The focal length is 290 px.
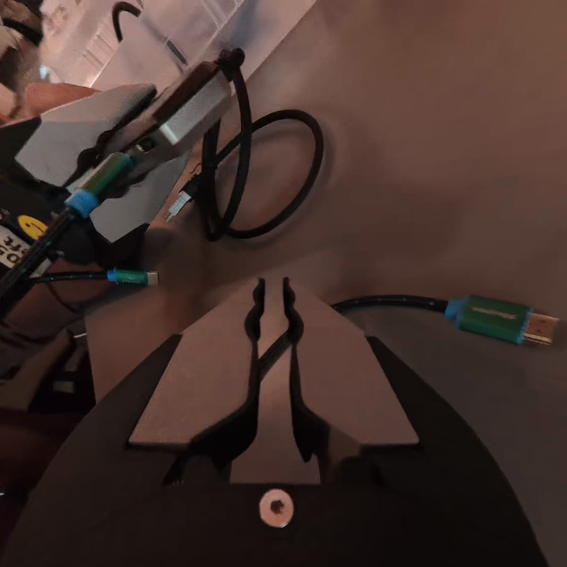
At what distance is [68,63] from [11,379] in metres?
0.51

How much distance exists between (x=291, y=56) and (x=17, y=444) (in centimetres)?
54.5

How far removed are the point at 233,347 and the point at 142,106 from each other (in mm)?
132

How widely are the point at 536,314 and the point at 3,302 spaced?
0.23 m

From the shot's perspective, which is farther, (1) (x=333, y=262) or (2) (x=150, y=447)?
(1) (x=333, y=262)

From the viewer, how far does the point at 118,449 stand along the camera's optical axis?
0.191ft

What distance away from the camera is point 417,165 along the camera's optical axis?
0.665ft

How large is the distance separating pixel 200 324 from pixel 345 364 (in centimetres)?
5.1

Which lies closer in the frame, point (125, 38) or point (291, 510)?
point (291, 510)

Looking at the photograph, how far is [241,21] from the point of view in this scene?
0.957 feet

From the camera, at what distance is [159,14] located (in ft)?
0.84

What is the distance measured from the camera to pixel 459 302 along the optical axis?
156mm

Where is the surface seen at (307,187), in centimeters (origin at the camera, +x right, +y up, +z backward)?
(1.8, 7.2, -23.5)

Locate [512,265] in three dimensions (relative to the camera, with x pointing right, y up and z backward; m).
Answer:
(0.119, 0.008, -0.157)

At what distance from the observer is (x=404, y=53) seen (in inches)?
9.35

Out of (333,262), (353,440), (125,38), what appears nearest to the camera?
(353,440)

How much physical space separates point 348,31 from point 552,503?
0.35m

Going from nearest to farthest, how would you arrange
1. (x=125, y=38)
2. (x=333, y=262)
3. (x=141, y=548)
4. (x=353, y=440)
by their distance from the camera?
1. (x=141, y=548)
2. (x=353, y=440)
3. (x=333, y=262)
4. (x=125, y=38)

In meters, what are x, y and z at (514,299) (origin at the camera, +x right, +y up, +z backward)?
(0.117, -0.009, -0.152)

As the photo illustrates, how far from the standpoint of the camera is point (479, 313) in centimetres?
14.8

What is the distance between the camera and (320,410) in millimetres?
69

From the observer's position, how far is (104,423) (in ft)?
0.21

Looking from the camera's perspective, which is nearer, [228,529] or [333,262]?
[228,529]
